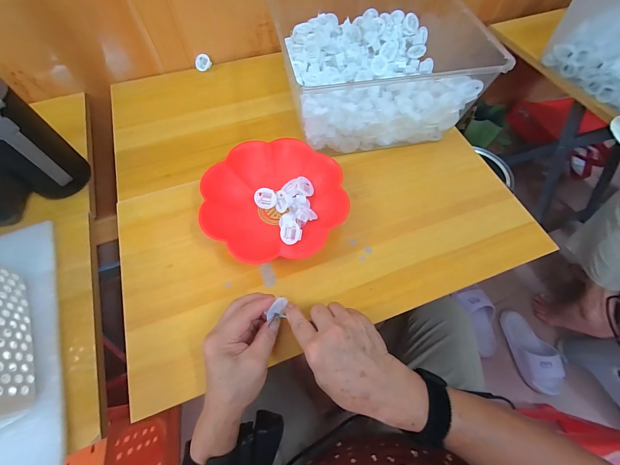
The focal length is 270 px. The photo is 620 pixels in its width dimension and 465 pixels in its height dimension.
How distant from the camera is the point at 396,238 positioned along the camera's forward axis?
1.273ft

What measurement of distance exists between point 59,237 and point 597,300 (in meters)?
1.107

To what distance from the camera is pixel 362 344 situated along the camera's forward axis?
25.5 centimetres

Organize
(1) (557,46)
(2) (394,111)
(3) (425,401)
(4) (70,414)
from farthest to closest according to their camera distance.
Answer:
(1) (557,46) → (2) (394,111) → (4) (70,414) → (3) (425,401)

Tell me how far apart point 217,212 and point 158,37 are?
1.304ft

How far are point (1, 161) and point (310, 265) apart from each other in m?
0.416

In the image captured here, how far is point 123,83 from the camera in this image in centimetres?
53.7

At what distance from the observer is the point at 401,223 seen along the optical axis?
0.399m

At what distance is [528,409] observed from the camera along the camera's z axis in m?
0.719

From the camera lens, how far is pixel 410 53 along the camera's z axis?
0.510 m

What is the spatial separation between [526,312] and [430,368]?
58.4 cm

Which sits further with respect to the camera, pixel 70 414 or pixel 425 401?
pixel 70 414

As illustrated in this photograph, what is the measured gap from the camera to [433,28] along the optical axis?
1.811ft

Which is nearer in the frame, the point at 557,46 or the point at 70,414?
the point at 70,414

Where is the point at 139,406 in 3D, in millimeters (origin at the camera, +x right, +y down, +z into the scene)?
(-187, 191, 292)

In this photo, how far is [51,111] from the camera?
47.6 cm

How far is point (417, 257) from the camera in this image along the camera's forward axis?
378 millimetres

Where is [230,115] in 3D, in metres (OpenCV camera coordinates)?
(-0.150, -0.219, 0.499)

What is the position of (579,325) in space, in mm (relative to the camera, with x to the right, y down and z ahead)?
(727, 250, 718)

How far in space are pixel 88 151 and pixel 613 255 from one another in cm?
107.9

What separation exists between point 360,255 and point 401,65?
38.7 centimetres

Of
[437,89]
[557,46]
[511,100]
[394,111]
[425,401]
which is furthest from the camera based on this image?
[511,100]
